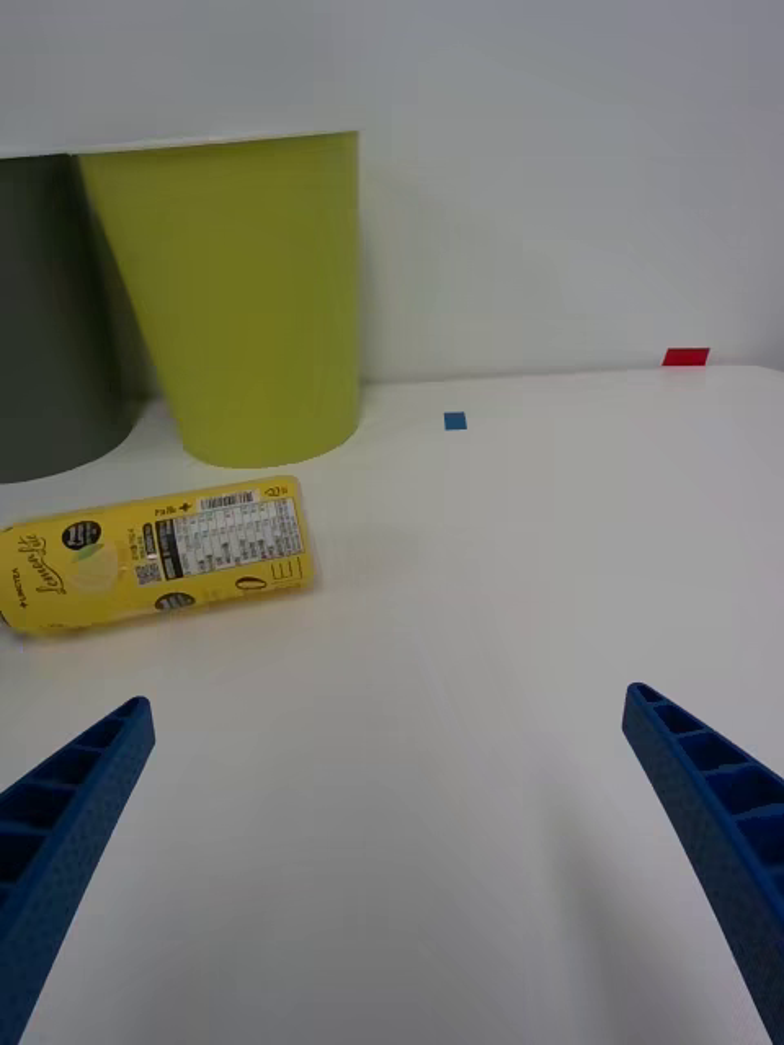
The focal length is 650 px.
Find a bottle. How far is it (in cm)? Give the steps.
Position in the image: (157, 552)
Edge pixels: (140, 501), (160, 609)
Size in pixels = √((160 − 140)² + (609 − 501)²) = 110 px
True size ≈ 5.9 cm
Depth = focal length × true size ÷ size in pixels = 650 × 5.9 ÷ 110 = 34.9 cm
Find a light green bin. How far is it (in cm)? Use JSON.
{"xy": [236, 293], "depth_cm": 42.7}
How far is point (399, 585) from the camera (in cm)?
37.5
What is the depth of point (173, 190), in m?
0.383
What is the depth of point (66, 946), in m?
0.216
